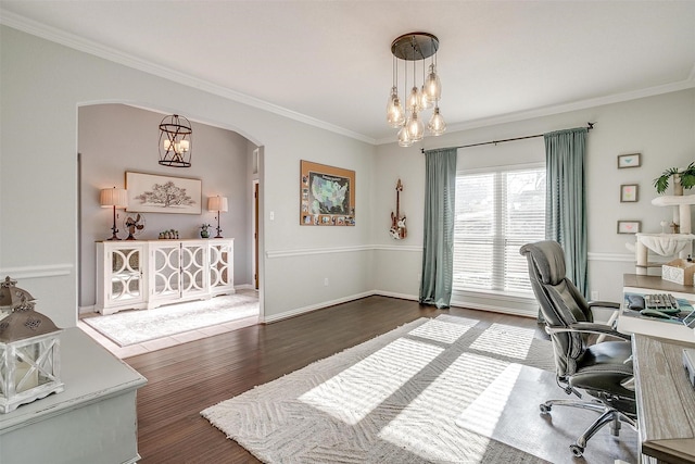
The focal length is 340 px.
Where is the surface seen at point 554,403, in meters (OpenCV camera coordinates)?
(1.29, 1.07, 2.14)

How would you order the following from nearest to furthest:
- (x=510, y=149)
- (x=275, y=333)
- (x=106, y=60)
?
(x=106, y=60), (x=275, y=333), (x=510, y=149)

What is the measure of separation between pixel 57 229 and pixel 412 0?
3096 millimetres

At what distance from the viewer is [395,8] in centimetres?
232

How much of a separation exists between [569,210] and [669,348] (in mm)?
3502

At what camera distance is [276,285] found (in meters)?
4.40

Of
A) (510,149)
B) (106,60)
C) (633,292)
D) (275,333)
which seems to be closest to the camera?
(633,292)

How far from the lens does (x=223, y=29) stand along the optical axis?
259 cm

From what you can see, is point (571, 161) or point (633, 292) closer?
point (633, 292)

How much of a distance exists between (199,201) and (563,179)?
18.4 feet

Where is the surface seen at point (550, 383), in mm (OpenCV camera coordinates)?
(1547, 1153, 2621)

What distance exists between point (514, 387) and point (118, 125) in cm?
609

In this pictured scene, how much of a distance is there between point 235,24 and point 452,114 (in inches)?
120

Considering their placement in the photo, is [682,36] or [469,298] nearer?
[682,36]

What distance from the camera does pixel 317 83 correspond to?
3578 millimetres

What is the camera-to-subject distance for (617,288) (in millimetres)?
3967

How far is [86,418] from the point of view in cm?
86

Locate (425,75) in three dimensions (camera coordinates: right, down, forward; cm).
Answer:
(77, -155, 340)

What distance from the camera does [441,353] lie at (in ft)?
10.6

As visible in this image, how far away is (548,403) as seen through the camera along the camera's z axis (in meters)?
2.17

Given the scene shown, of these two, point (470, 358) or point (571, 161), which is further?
point (571, 161)

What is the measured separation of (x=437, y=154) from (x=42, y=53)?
4.54 metres

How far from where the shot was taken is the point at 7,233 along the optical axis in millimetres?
2432
